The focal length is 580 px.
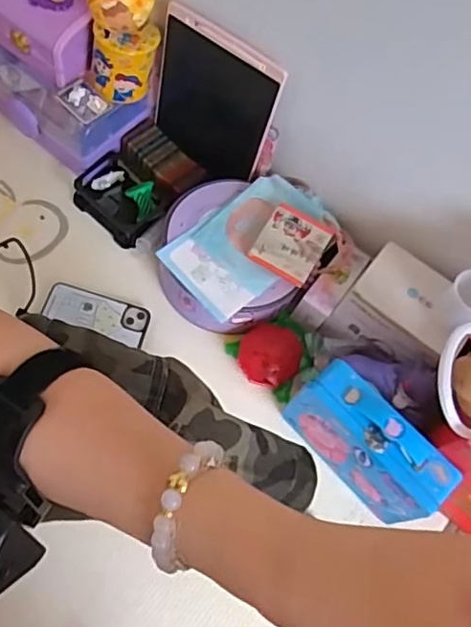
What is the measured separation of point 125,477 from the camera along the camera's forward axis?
254mm

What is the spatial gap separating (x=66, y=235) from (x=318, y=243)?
14.87 inches

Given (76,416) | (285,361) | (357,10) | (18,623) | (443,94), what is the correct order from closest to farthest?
(76,416), (357,10), (443,94), (18,623), (285,361)

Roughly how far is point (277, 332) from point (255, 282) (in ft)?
0.276

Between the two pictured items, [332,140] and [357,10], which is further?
[332,140]

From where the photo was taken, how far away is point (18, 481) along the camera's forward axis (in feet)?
0.900

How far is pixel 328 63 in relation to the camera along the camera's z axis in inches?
23.60

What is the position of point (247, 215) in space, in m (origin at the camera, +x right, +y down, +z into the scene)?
(0.014, -0.142, 0.828)

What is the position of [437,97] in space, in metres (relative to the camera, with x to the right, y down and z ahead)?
(0.189, -0.209, 0.571)

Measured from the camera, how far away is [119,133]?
2.925 ft

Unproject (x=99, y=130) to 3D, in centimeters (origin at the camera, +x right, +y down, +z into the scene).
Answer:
(-20.9, -28.2, 85.0)

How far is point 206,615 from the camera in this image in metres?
0.705

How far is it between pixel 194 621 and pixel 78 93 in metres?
0.713

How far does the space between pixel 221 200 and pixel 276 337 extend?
21.1cm

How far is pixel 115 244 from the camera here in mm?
888

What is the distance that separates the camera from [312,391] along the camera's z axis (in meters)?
0.709

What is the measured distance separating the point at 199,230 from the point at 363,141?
0.251 m

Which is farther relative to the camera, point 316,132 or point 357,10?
point 316,132

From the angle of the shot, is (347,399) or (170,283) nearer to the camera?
(347,399)

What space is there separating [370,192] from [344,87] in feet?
0.538

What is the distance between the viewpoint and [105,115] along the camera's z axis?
0.836m

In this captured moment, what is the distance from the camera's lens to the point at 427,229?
2.458ft

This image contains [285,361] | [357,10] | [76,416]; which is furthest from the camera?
[285,361]
